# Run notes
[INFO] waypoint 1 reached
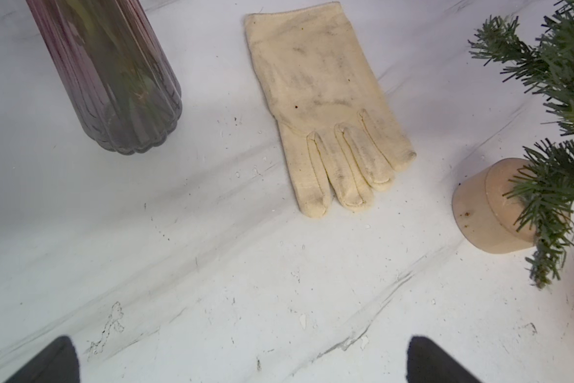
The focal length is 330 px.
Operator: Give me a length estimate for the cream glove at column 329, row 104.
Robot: 24.6 centimetres end to end.
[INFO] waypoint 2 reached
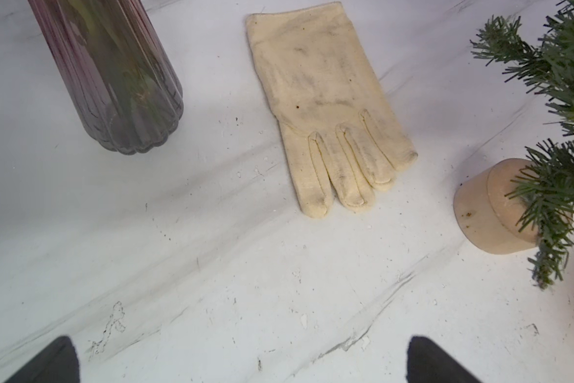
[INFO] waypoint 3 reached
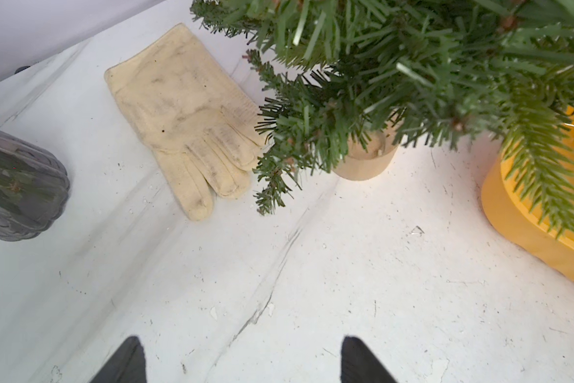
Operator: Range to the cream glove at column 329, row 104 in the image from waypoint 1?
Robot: Around 37.1 centimetres.
